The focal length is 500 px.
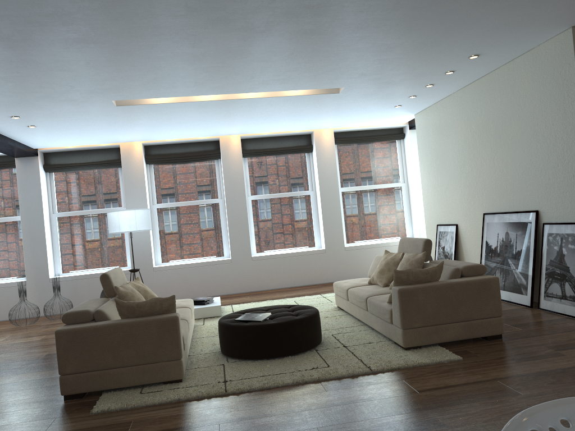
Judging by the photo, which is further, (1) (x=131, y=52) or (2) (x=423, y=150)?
(2) (x=423, y=150)

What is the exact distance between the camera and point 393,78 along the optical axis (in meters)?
6.43

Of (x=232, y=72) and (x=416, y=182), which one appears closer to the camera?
(x=232, y=72)

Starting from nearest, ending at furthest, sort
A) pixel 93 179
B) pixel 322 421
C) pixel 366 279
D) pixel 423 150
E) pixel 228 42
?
pixel 322 421 → pixel 228 42 → pixel 366 279 → pixel 423 150 → pixel 93 179

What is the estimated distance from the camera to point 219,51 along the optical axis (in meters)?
4.83

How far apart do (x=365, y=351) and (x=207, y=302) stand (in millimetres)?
3318

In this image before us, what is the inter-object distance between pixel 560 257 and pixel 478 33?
8.45 feet

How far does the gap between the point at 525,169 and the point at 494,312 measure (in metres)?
2.24

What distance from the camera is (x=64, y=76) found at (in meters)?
5.11

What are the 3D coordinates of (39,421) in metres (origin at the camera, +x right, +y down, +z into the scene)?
(-1.83, 1.52, 3.68)

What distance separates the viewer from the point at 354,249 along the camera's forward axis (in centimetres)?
985

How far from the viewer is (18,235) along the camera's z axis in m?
9.25

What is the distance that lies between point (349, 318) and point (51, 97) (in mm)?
4435

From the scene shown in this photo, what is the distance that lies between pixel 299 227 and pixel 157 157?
3075 millimetres

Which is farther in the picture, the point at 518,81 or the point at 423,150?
the point at 423,150

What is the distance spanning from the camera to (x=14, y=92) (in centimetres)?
551

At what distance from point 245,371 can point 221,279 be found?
515 centimetres

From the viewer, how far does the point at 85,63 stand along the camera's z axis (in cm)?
481

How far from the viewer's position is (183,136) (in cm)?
903

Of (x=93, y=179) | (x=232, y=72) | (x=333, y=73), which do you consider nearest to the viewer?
(x=232, y=72)

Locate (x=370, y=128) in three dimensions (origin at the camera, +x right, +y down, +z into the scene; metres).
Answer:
(1.70, -1.76, 10.12)

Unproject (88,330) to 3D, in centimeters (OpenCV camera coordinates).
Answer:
(-164, 95, 411)

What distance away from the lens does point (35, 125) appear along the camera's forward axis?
714 cm
